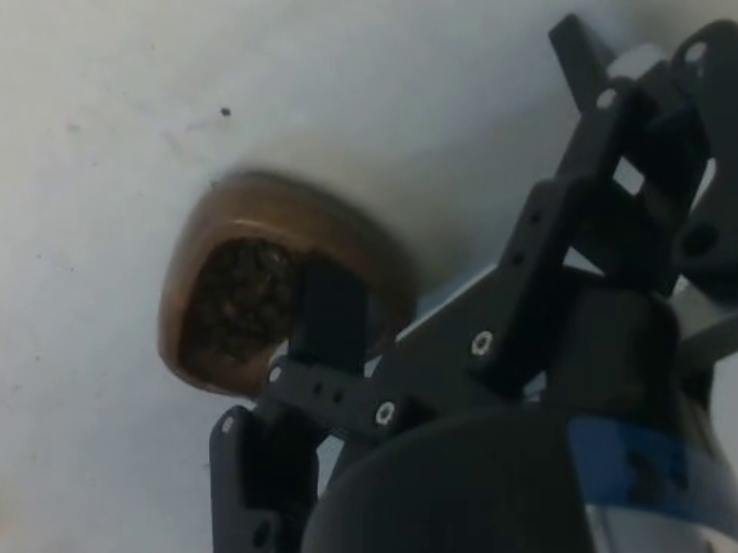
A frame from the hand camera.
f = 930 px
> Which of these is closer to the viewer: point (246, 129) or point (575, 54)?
Point (575, 54).
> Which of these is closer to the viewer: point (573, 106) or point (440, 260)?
Point (573, 106).
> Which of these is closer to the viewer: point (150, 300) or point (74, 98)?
Point (74, 98).
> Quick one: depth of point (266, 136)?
11 inches.
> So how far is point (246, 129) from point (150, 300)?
3 inches.
